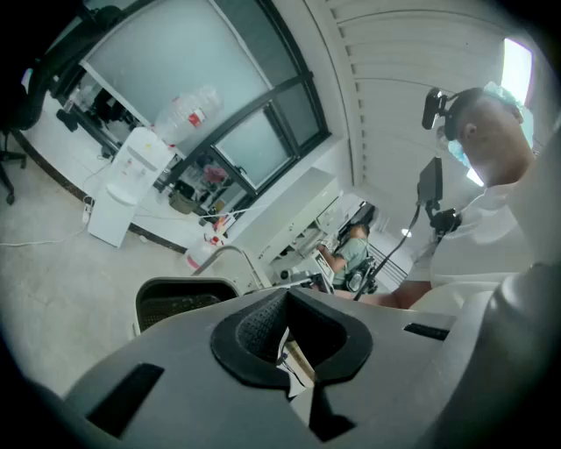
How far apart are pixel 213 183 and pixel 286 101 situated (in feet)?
4.845

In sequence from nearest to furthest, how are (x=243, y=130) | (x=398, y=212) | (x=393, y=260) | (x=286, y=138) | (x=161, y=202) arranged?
(x=161, y=202)
(x=243, y=130)
(x=286, y=138)
(x=398, y=212)
(x=393, y=260)

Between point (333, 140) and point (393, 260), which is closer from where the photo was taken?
point (333, 140)

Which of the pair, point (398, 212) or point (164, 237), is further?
point (398, 212)

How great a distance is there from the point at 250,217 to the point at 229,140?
96.6cm

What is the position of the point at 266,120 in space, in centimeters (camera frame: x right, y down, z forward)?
(-20.9, -124.5, 134.6)

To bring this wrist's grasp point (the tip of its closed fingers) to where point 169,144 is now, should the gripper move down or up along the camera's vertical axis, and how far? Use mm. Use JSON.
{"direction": "up", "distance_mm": 574}

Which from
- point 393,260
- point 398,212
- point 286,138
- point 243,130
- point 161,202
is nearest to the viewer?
point 161,202

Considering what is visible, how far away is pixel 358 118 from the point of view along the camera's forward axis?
1.497 metres

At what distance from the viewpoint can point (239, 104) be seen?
1072mm

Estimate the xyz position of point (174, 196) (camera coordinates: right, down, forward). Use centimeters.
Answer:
(-106.9, -27.1, 108.1)

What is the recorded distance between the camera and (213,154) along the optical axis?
1.215m

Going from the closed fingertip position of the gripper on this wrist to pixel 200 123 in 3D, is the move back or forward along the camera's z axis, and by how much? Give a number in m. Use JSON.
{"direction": "forward", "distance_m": 0.561}

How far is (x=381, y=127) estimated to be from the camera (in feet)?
4.422

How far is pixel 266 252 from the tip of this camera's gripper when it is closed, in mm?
1388

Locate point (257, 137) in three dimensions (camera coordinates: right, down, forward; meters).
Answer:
(-0.317, -1.055, 1.422)

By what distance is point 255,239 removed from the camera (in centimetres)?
150.3

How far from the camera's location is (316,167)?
175.2cm

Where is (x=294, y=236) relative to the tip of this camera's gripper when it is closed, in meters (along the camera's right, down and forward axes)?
(0.132, 0.094, 1.492)

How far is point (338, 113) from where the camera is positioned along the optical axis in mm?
1443

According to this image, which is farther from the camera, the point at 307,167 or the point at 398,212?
the point at 398,212

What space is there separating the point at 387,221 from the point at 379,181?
1249 millimetres

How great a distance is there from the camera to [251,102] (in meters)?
1.086

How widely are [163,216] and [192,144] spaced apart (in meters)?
0.773

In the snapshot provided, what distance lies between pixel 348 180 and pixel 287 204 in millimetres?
1709

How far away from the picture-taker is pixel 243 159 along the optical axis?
4.892ft

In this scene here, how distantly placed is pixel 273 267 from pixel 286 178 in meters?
1.230
